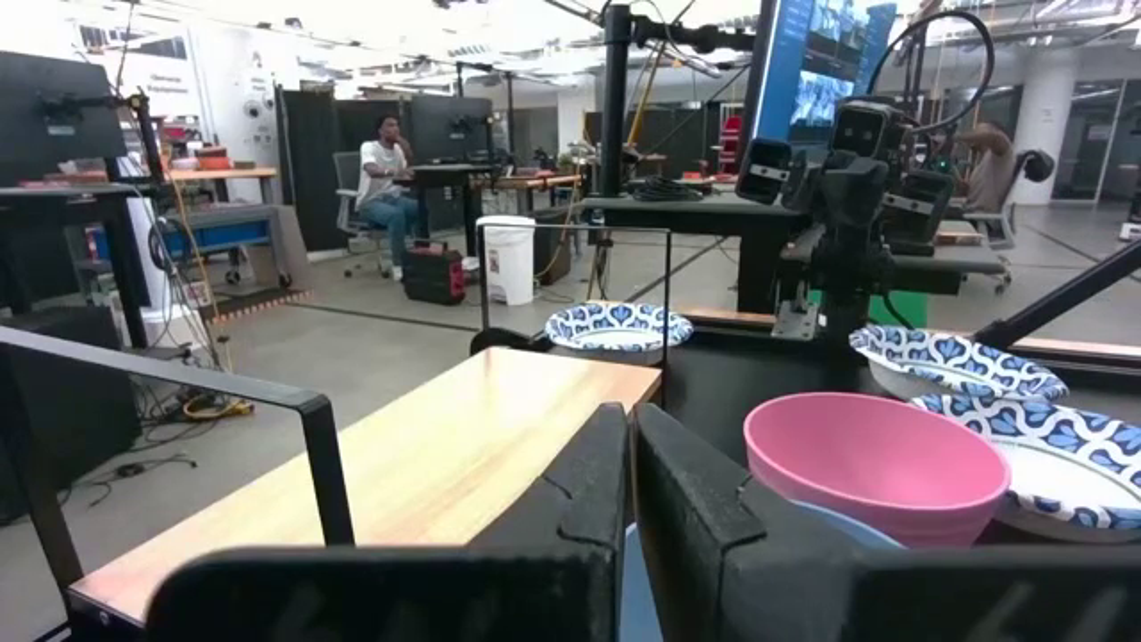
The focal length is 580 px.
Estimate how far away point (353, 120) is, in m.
5.256
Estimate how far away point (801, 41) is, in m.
1.006
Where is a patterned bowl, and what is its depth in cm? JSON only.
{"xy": [940, 355], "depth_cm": 61.6}
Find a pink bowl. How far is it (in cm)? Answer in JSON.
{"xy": [861, 455], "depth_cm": 41.0}
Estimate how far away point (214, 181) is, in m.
4.561
